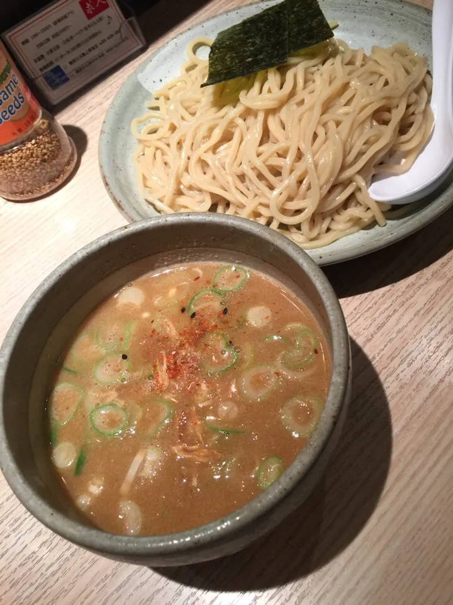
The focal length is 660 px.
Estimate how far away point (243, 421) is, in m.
0.242
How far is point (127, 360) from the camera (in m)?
0.266
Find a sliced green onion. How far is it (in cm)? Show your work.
Position in the image: (301, 414)
Edge pixels: (290, 430), (314, 396)
Size in pixels = √((314 - 290)² + (430 - 396)²) = 42 px
True size ≈ 1.5 cm
Distance = focal length · true size / size in pixels = 660 · 1.5 / 42 = 23.6 cm
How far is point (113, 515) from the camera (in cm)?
23.2
